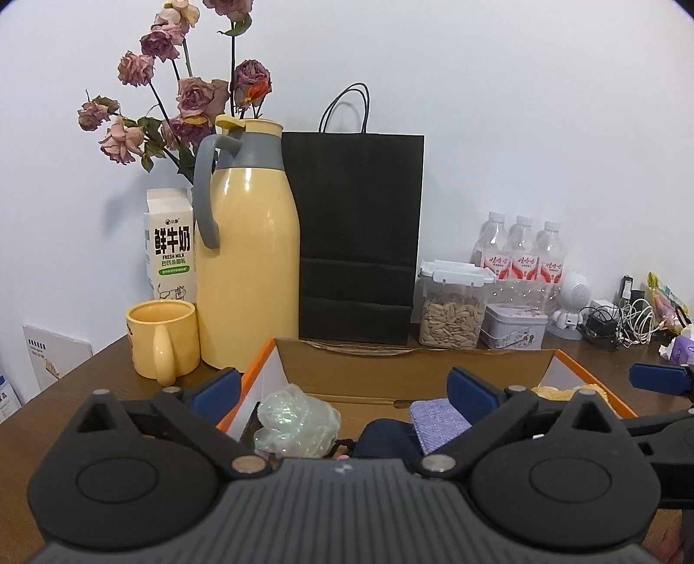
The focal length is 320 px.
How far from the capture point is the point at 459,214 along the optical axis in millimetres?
569

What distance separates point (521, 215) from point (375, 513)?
0.644 m

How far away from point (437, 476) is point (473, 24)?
2.462ft

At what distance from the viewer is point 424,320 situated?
494 mm

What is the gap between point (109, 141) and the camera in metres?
0.333

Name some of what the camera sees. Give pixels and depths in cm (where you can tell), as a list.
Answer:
- yellow mug (162,338): 30.7 cm
- crumpled clear wrap (299,421)
- black paper bag (359,234): 48.1 cm
- yellow thermos (247,260): 35.5 cm

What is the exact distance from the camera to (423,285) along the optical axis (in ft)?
1.578

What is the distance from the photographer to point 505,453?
5.9 centimetres

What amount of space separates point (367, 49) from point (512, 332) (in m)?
0.580

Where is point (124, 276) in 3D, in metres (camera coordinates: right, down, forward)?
(-0.519, -0.032, 0.637)

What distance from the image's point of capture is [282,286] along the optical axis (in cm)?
39.1

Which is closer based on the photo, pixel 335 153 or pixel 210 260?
pixel 210 260

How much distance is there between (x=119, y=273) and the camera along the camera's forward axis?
0.636 m

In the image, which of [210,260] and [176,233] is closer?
[210,260]

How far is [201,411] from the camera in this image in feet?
0.338

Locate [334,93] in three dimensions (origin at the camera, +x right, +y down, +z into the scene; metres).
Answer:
(-0.019, -0.367, 0.524)

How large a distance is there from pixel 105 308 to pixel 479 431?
875 mm

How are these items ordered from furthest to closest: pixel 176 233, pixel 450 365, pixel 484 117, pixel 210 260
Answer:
pixel 484 117 → pixel 176 233 → pixel 210 260 → pixel 450 365
